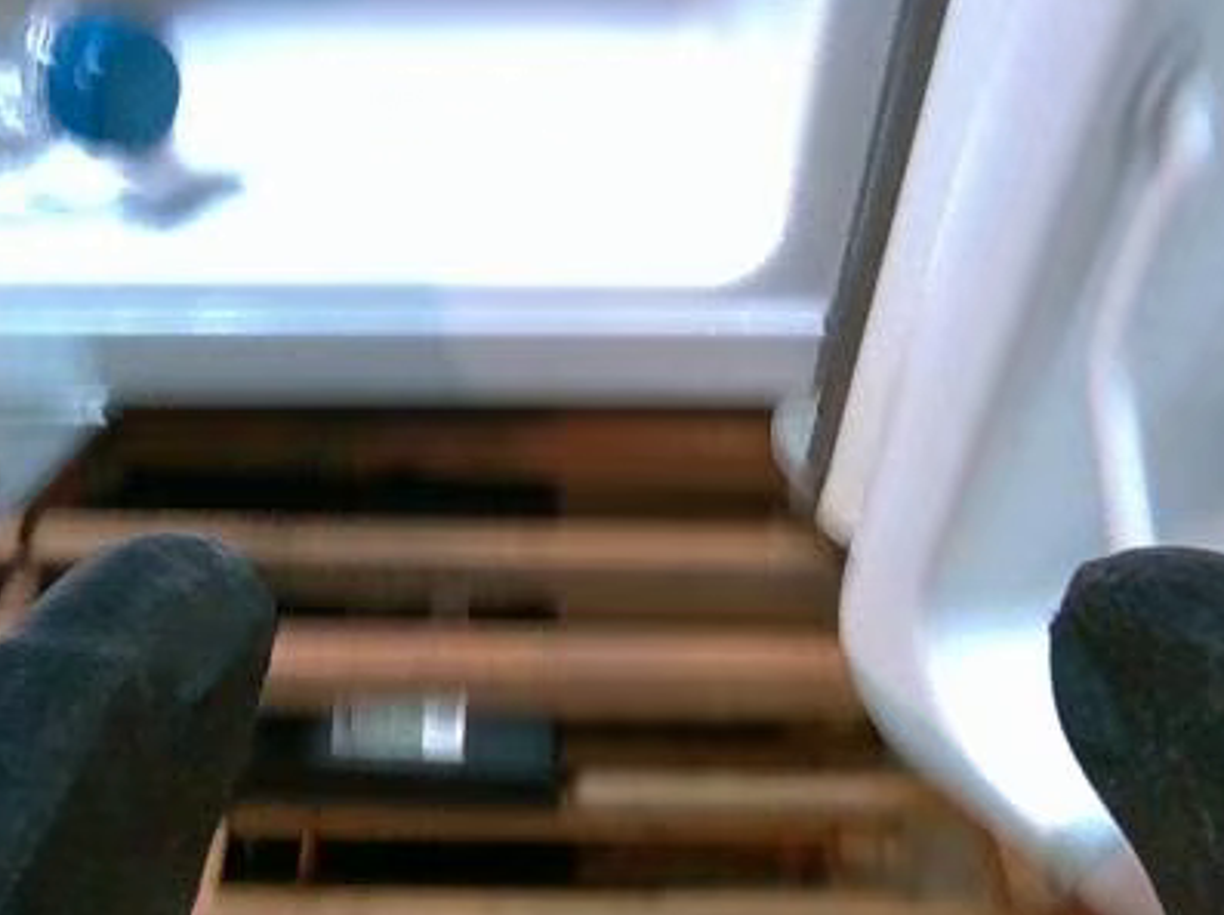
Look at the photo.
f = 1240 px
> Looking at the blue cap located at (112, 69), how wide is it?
2.7 centimeters
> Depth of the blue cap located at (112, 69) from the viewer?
25.8 centimeters
